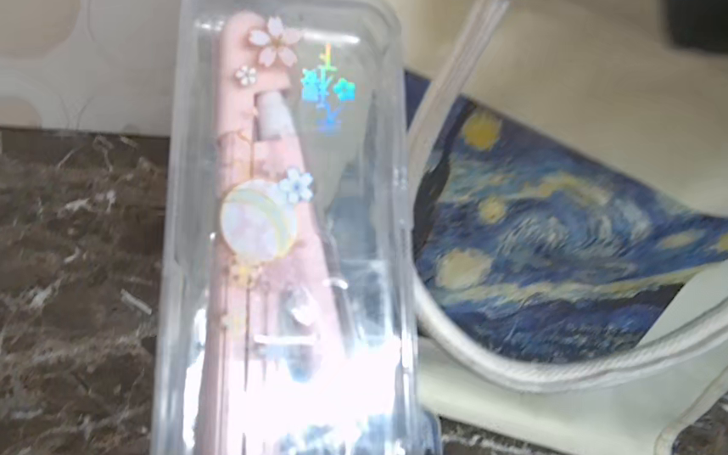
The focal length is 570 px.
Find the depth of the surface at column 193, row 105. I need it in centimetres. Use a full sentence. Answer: From where the picture was taken, the surface at column 193, row 105 is about 9.8 centimetres away.
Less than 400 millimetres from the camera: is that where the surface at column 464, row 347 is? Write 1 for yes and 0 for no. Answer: 1
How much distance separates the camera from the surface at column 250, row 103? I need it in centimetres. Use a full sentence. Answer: Looking through the camera, the surface at column 250, row 103 is about 10.0 centimetres away.
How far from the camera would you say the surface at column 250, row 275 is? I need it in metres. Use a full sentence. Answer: Relative to the camera, the surface at column 250, row 275 sits at a depth of 0.094 metres.
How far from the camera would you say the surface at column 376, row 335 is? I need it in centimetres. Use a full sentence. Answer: Seen from the camera, the surface at column 376, row 335 lies at a depth of 9.7 centimetres.
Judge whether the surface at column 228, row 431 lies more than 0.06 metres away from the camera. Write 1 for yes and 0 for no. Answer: 1
